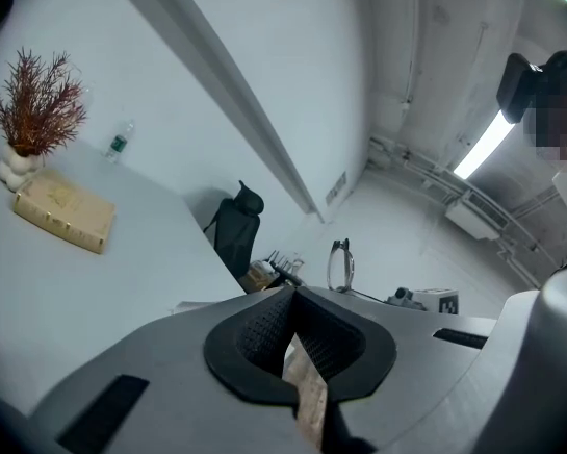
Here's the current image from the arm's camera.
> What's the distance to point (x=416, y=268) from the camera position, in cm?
Maybe 210.6 centimetres.
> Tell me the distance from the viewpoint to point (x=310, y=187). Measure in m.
1.708 metres or so.
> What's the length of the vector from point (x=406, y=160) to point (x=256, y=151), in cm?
Roughly 220.8 centimetres.
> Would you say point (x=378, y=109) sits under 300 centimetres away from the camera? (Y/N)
Y
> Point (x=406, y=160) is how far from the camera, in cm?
Somewhere near 184.5 centimetres.
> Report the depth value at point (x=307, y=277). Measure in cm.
Approximately 272.8 centimetres.
